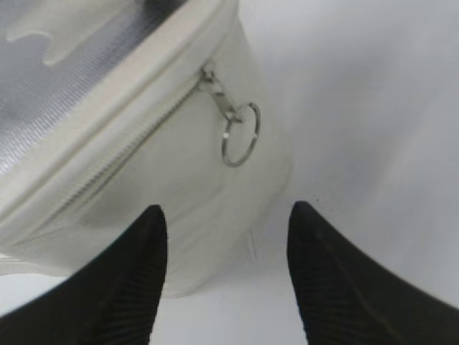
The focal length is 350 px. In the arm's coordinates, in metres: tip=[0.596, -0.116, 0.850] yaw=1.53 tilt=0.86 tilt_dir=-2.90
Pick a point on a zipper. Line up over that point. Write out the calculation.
Zipper: at (129, 147)
Going straight down, the gripper lands at: (283, 266)
Gap right in the picture ≈ -0.026 m
Gap up in the picture ≈ 0.026 m
Picture right, in the arm's axes = (cos(yaw), sin(yaw)) = (cos(1.53), sin(1.53)) = (0.041, 0.999)
Picture up, in the arm's axes = (-sin(yaw), cos(yaw)) = (-0.999, 0.041)
Move = gap right * picture right + gap up * picture up = -0.026 * (0.041, 0.999) + 0.026 * (-0.999, 0.041) = (-0.027, -0.025) m
Goal = tip + move = (0.596, -0.116) + (-0.027, -0.025) = (0.569, -0.141) m
Length of the move = sqrt((-0.027)^2 + (-0.025)^2) = 0.037 m
Lined up to begin with (within 0.02 m)? 0.037 >= 0.02, so no
